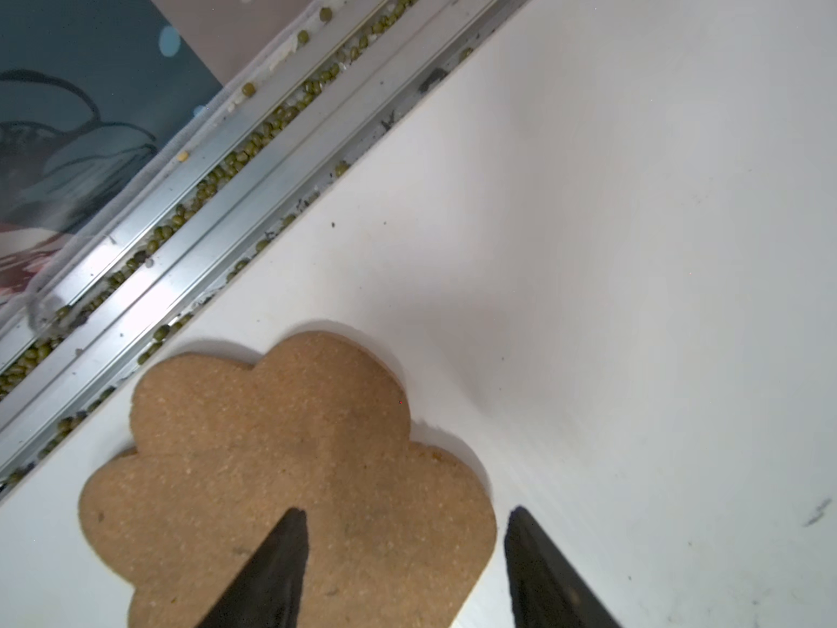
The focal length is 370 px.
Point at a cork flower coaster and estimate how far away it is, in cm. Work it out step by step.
Location: (281, 478)
Edge pixels: (83, 490), (484, 490)
Span in the image = 484 - 83 = 401 px
Actual span ≈ 12.2 cm
Depth = focal length · actual span / span in the image = 370 · 12.2 / 401 = 11.3 cm
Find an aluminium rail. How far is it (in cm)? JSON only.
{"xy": [136, 233], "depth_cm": 15.7}
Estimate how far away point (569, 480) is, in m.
0.122
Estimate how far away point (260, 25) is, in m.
0.142
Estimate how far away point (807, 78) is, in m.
0.115
